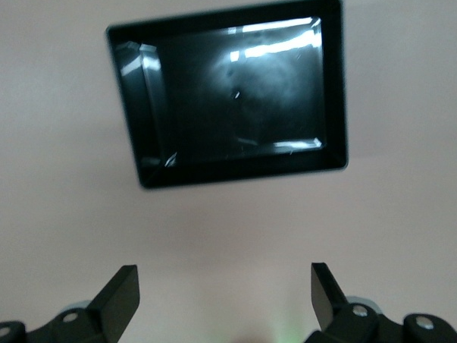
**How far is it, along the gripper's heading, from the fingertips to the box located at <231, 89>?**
0.366 meters.

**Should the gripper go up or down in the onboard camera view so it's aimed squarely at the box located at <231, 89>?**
Up.

